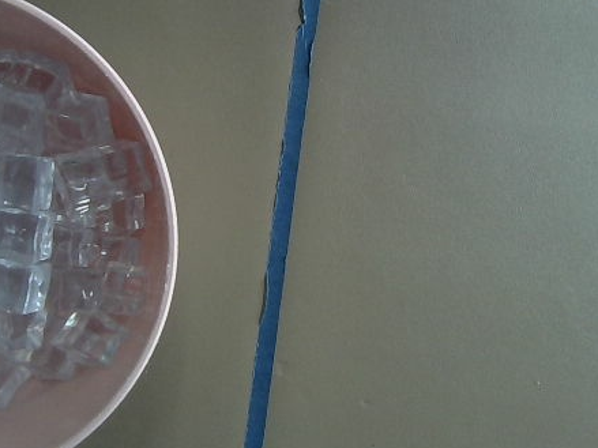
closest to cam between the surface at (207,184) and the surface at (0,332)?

surface at (0,332)

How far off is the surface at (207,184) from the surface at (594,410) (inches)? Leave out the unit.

9.8

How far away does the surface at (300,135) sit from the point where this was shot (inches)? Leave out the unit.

13.2

